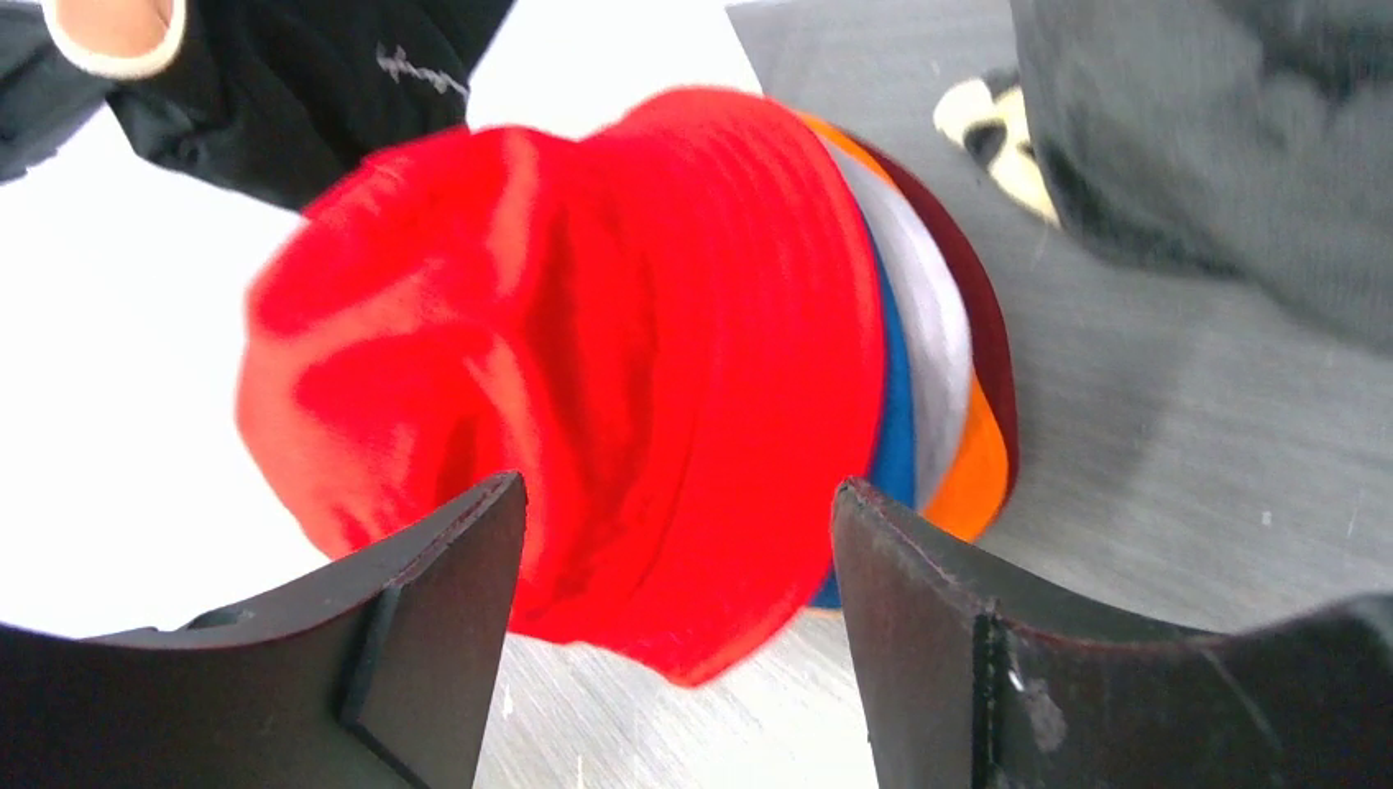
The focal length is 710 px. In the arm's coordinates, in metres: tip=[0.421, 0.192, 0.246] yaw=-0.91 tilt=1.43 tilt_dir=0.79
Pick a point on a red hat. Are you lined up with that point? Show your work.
Red hat: at (577, 313)
Going straight down, the gripper lands at: (1042, 640)
Offset right in the picture ≈ -0.031 m
Offset up in the picture ≈ 0.057 m
Picture right, in the arm's axes = (cos(yaw), sin(yaw)) = (cos(-0.91), sin(-0.91)) = (0.614, -0.790)
Picture up, in the arm's axes = (-sin(yaw), cos(yaw)) = (0.790, 0.614)
Move = offset right × picture right + offset up × picture up = -0.031 × (0.614, -0.790) + 0.057 × (0.790, 0.614) = (0.026, 0.059) m
Target = tip + move = (0.421, 0.192) + (0.026, 0.059) = (0.447, 0.251) m
Distance to move = √(0.026² + 0.059²) = 0.064 m
Lined up (within 0.02 m)? 0.064 ≥ 0.02, so no
